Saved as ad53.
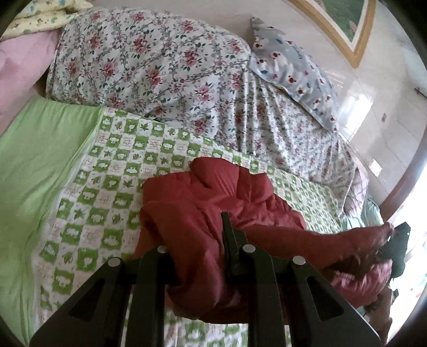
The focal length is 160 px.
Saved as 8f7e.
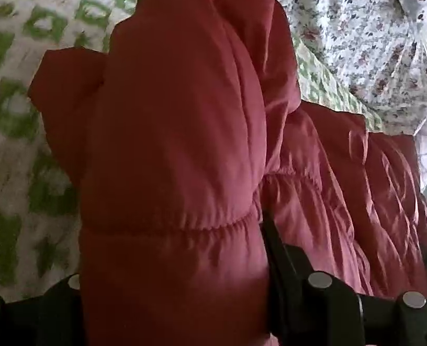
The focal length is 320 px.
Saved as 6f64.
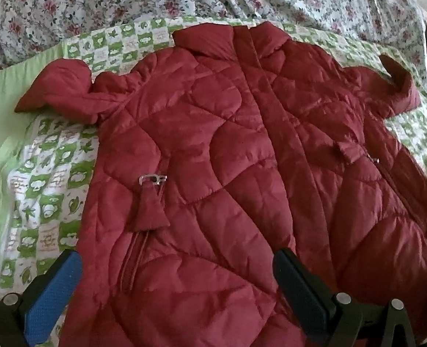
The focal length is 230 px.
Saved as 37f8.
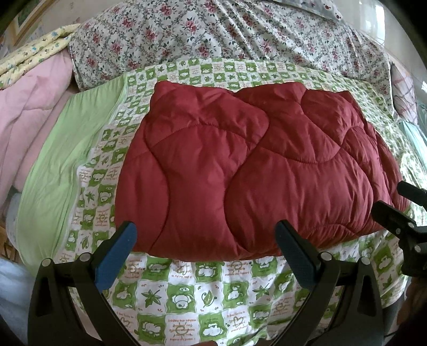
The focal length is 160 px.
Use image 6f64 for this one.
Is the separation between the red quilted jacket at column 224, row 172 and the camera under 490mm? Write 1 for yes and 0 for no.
1
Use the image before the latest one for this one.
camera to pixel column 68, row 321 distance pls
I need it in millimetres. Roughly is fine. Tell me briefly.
Its depth is about 136mm.
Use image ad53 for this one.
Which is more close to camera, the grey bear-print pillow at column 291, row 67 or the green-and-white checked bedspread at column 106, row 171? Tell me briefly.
That's the green-and-white checked bedspread.
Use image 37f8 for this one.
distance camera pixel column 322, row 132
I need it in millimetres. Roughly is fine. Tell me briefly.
That's 179mm.
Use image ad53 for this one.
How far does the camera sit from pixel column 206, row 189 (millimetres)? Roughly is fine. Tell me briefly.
Its depth is about 362mm.
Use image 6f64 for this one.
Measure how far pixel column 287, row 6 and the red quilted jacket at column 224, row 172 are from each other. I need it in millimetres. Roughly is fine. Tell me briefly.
It comes to 571mm.
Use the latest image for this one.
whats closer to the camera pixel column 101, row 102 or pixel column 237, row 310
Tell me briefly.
Pixel column 237, row 310 is closer.
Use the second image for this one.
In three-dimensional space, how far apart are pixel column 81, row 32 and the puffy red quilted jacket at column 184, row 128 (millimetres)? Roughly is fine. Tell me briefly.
My estimate is 237mm.
